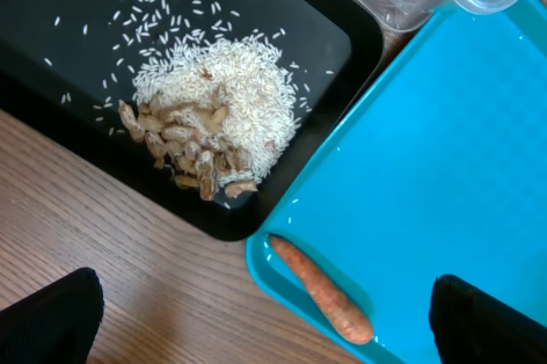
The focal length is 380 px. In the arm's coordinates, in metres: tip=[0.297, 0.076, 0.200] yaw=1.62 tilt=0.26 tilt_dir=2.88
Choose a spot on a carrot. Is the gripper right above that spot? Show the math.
Carrot: pixel (350, 322)
Where the gripper would land: (246, 147)
Offset right in the picture ≈ 0.084 m
Offset up in the picture ≈ -0.143 m
Picture right, in the arm's axes = (cos(yaw), sin(yaw)) = (cos(1.62), sin(1.62)) = (-0.049, 0.999)
Picture up, in the arm's axes = (-sin(yaw), cos(yaw)) = (-0.999, -0.049)
Move = offset right × picture right + offset up × picture up = 0.084 × (-0.049, 0.999) + (-0.143) × (-0.999, -0.049) = (0.139, 0.091) m
New position = tip + move = (0.297, 0.076) + (0.139, 0.091) = (0.436, 0.167) m
Length of the move = √(0.139² + 0.091²) = 0.166 m
Lined up (within 0.02 m)? 0.166 ≥ 0.02, so no
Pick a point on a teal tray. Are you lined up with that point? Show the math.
Teal tray: pixel (468, 179)
Where the gripper would land: (246, 147)
Offset right in the picture ≈ 0.187 m
Offset up in the picture ≈ -0.030 m
Picture right, in the arm's axes = (cos(yaw), sin(yaw)) = (cos(1.62), sin(1.62)) = (-0.049, 0.999)
Picture up, in the arm's axes = (-sin(yaw), cos(yaw)) = (-0.999, -0.049)
Move = offset right × picture right + offset up × picture up = 0.187 × (-0.049, 0.999) + (-0.030) × (-0.999, -0.049) = (0.021, 0.188) m
New position = tip + move = (0.297, 0.076) + (0.021, 0.188) = (0.318, 0.264) m
Length of the move = √(0.021² + 0.188²) = 0.189 m
Lined up (within 0.02 m)? 0.189 ≥ 0.02, so no
